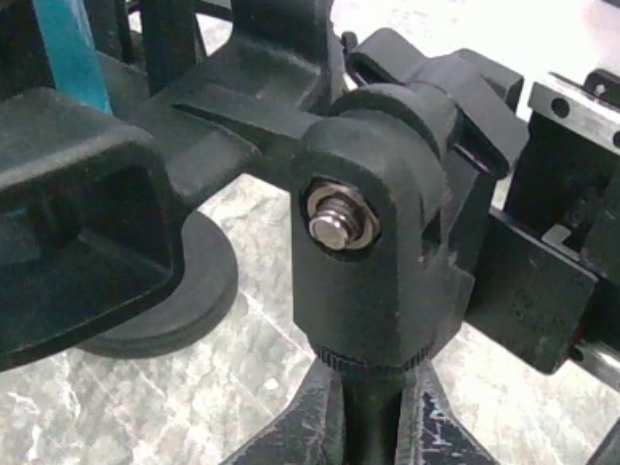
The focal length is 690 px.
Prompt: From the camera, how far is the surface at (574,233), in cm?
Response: 19.5 centimeters

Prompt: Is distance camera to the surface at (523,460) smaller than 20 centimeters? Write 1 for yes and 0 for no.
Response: 0

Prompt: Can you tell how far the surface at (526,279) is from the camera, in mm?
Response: 203 millimeters

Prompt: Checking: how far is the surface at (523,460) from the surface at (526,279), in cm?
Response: 19.1 centimeters

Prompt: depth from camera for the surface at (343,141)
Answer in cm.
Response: 8.6 centimeters

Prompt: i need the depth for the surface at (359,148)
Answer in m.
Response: 0.085 meters

